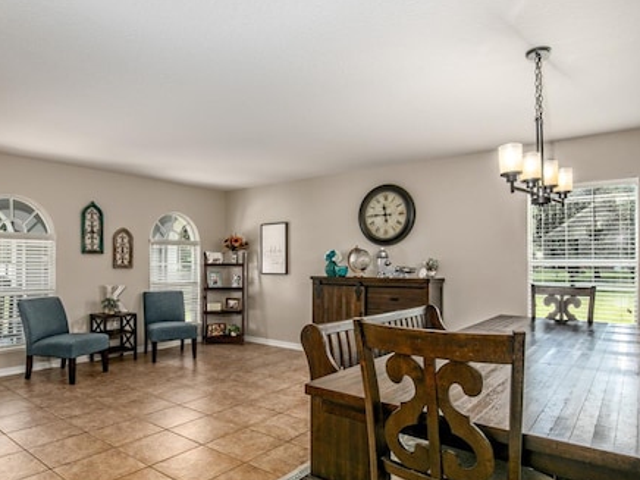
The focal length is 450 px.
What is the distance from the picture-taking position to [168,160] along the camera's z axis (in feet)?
16.9

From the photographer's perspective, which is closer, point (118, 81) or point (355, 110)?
point (118, 81)

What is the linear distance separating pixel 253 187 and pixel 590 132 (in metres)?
4.44

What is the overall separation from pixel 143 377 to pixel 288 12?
3972 mm

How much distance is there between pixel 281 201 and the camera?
6.71 meters

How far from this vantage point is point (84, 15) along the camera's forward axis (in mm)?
2172

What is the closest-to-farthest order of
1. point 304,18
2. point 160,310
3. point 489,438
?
1. point 489,438
2. point 304,18
3. point 160,310

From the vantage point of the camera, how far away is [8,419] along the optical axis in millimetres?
3357

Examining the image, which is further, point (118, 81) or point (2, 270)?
point (2, 270)

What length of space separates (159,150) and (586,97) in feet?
12.7

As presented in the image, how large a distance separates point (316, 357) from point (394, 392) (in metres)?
0.67

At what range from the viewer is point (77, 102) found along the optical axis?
3.28 metres

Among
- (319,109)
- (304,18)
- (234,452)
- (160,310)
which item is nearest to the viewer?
(304,18)

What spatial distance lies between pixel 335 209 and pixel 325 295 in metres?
1.26

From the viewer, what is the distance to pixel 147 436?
3102 millimetres

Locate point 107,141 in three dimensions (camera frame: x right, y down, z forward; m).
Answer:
(-2.11, -0.97, 4.33)

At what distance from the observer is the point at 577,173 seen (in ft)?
14.8

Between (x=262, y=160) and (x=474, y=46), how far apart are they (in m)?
3.07

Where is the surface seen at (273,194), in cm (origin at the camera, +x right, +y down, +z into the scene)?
(-72, -69, 680)

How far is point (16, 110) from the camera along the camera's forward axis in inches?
135

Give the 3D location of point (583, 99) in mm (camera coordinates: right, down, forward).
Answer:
(1932, -1035, 3494)

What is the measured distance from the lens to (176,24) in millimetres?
2273

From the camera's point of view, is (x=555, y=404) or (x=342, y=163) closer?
(x=555, y=404)
